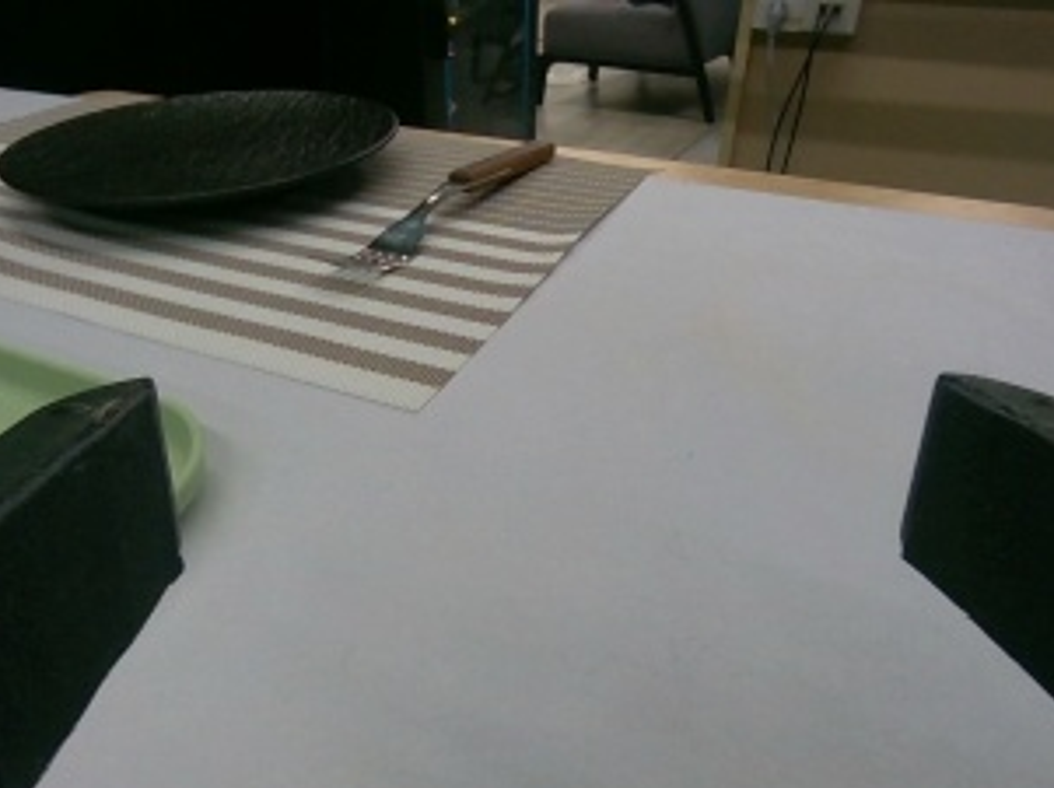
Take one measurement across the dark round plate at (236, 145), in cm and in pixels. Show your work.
Real size ≈ 20.3 cm
Opposite edges: (2, 175), (397, 121)
Size in the image = √((397 − 2)² + (175 − 121)²) = 399 px
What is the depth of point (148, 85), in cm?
115.1
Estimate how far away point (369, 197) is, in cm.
39.6
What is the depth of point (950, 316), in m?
0.28
